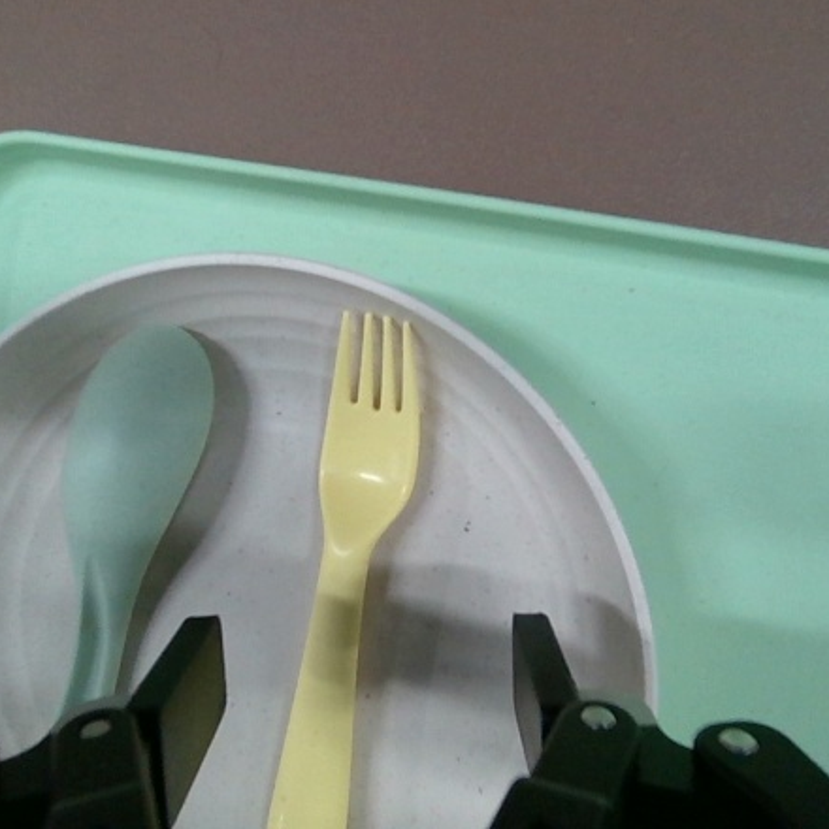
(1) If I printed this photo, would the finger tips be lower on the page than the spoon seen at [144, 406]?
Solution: Yes.
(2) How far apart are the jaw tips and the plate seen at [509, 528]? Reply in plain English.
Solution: The plate seen at [509, 528] lies roughly 1.7 in from the fingertips.
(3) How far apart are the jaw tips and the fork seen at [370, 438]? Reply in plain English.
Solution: The fork seen at [370, 438] lies roughly 1.9 in from the fingertips.
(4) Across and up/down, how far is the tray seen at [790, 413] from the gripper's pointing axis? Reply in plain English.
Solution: To line the gripper up with the tray seen at [790, 413] in its own frame, it should move 4.1 in right and 1.9 in up.
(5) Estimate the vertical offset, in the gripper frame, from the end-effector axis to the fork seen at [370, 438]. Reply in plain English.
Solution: The up/down offset of the fork seen at [370, 438] from the tool axis, in the gripper frame, is 1.7 in up.
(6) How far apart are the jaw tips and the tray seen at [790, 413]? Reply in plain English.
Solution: The tray seen at [790, 413] lies roughly 4.6 in from the fingertips.
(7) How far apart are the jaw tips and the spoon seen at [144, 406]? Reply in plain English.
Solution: The spoon seen at [144, 406] lies roughly 3.1 in from the fingertips.
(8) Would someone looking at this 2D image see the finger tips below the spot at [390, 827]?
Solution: No.
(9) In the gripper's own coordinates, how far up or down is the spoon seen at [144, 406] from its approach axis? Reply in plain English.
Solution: For the arm to point straight at the spoon seen at [144, 406], its up/down shift in gripper coordinates is 2.0 in up.
